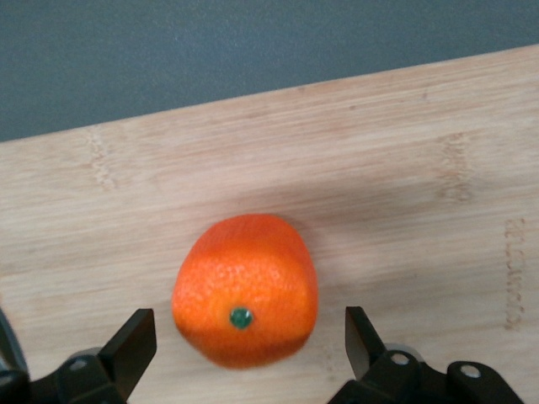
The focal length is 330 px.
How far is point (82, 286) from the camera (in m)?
0.19
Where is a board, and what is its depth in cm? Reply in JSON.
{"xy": [379, 185], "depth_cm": 17.0}
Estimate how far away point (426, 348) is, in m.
0.19
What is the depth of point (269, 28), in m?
0.17
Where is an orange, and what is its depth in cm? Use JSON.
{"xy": [246, 290], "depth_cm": 12.8}
